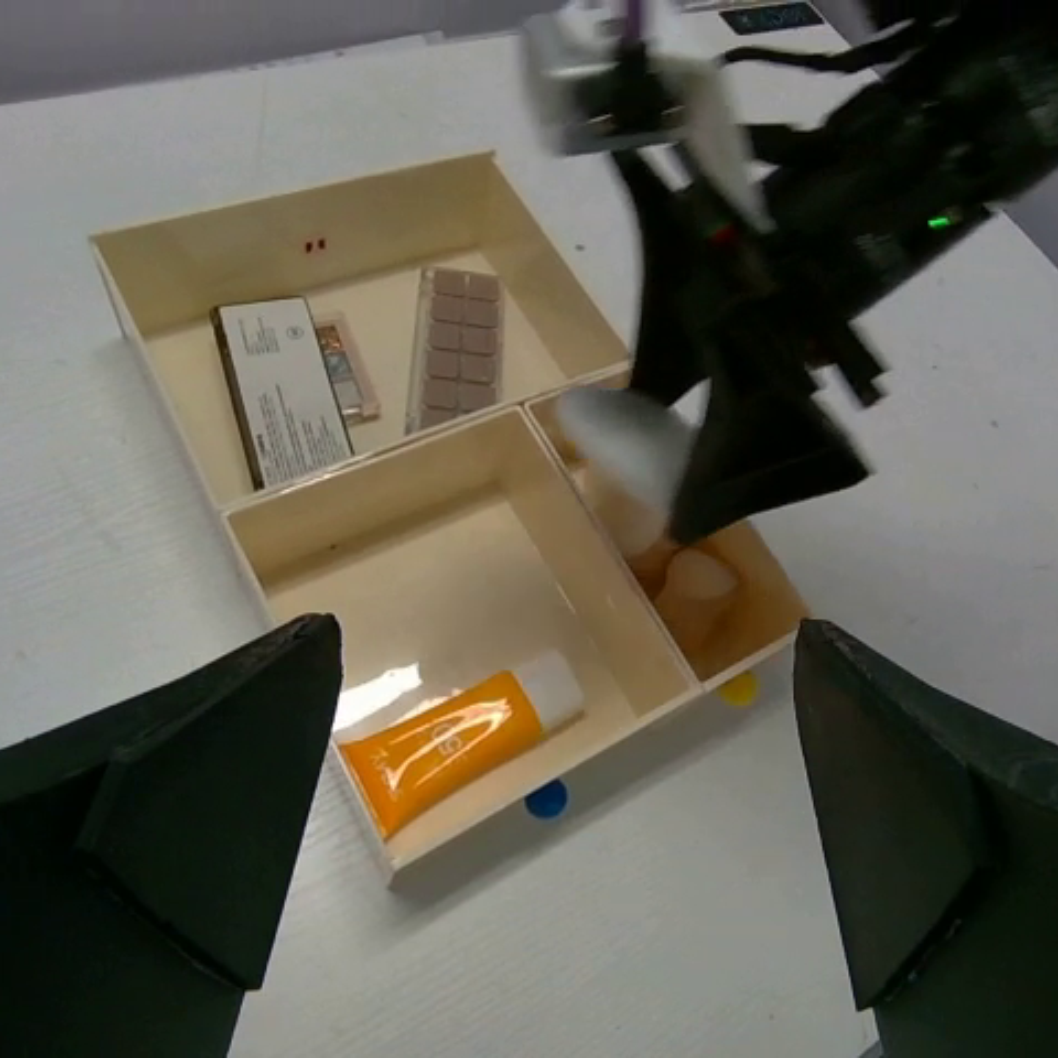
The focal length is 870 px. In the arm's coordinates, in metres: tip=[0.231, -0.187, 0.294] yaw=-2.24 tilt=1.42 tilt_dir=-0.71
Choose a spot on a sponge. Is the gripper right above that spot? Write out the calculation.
Sponge: at (695, 585)
Going straight down, the gripper lands at: (435, 853)
Error right in the image ~ 0.121 m
Error up in the image ~ 0.143 m
Image right, in the arm's axes = (cos(yaw), sin(yaw)) = (cos(-2.24), sin(-2.24)) = (-0.620, -0.784)
Image up, in the arm's axes = (-sin(yaw), cos(yaw)) = (0.784, -0.620)
Move = error right * image right + error up * image up = 0.121 * (-0.620, -0.784) + 0.143 * (0.784, -0.620) = (0.037, -0.184) m
Target = tip + move = (0.231, -0.187) + (0.037, -0.184) = (0.268, -0.371) m
Length of the move = sqrt(0.037**2 + (-0.184)**2) = 0.188 m
Lined up (within 0.02 m)? 0.188 >= 0.02, so no
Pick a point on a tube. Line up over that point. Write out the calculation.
Tube: at (457, 739)
Going straight down, the gripper lands at: (435, 853)
Error right in the image ~ 0.010 m
Error up in the image ~ 0.061 m
Image right, in the arm's axes = (cos(yaw), sin(yaw)) = (cos(-2.24), sin(-2.24)) = (-0.620, -0.784)
Image up, in the arm's axes = (-sin(yaw), cos(yaw)) = (0.784, -0.620)
Move = error right * image right + error up * image up = 0.010 * (-0.620, -0.784) + 0.061 * (0.784, -0.620) = (0.042, -0.046) m
Target = tip + move = (0.231, -0.187) + (0.042, -0.046) = (0.273, -0.233) m
Length of the move = sqrt(0.042**2 + (-0.046)**2) = 0.062 m
Lined up before moving (within 0.02 m)? 0.062 >= 0.02, so no
